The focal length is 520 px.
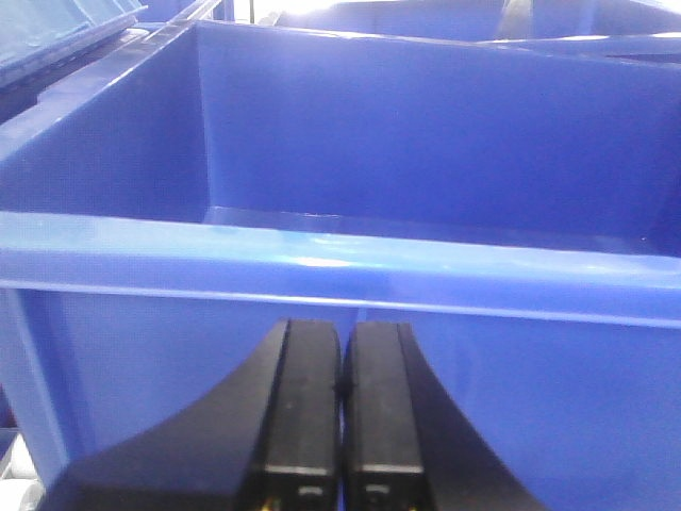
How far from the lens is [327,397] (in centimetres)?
9.1

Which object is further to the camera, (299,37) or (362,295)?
(299,37)

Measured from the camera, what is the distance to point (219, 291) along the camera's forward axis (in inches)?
6.39

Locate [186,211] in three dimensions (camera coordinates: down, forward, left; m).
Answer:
(-0.018, 0.438, 0.118)

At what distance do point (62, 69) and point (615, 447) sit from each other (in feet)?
1.28

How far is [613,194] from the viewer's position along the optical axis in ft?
1.66

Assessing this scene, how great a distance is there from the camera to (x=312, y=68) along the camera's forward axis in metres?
0.45

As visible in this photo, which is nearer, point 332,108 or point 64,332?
point 64,332

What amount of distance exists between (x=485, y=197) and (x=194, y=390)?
37.3 centimetres

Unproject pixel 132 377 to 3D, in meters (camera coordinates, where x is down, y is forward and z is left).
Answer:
(0.052, 0.192, 0.071)

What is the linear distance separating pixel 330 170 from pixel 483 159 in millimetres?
141

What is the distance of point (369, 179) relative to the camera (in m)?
0.50

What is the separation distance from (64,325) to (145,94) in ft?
0.66

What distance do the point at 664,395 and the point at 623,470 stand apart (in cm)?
4.9

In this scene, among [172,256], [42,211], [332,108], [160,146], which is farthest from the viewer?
[332,108]

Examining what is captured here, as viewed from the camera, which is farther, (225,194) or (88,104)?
(225,194)

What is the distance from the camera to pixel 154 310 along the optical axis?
0.17 m

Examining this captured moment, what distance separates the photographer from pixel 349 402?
3.59 inches

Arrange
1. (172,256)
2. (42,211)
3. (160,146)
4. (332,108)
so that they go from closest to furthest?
(172,256)
(42,211)
(160,146)
(332,108)

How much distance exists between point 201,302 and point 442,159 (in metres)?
0.36

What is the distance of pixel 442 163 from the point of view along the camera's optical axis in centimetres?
48.6

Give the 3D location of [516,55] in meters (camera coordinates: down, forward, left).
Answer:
(-0.146, 0.438, -0.156)

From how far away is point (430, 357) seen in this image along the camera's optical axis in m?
0.19
